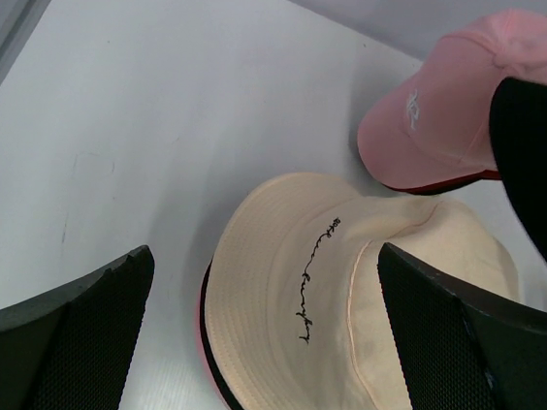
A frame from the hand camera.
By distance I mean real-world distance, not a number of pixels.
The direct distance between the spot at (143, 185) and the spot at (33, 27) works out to 25.4 centimeters.
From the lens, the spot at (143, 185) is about 45.5 centimeters away.
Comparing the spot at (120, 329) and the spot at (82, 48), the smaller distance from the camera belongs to the spot at (120, 329).
